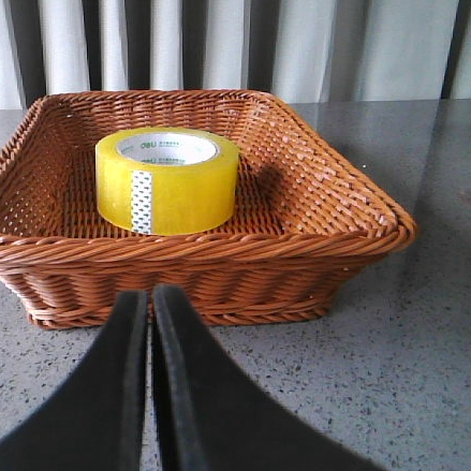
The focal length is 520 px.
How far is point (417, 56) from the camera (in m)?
0.776
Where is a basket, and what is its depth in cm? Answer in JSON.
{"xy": [181, 262], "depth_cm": 26.0}
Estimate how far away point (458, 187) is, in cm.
49.9
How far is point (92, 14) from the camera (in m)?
0.737
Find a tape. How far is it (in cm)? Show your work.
Location: (166, 182)
Opposite edges: (96, 181), (236, 181)
Apparent size = 236 - 96 = 140 px
True size ≈ 10.7 cm
Distance from the camera = focal length × true size / apparent size = 520 × 10.7 / 140 = 39.7 cm
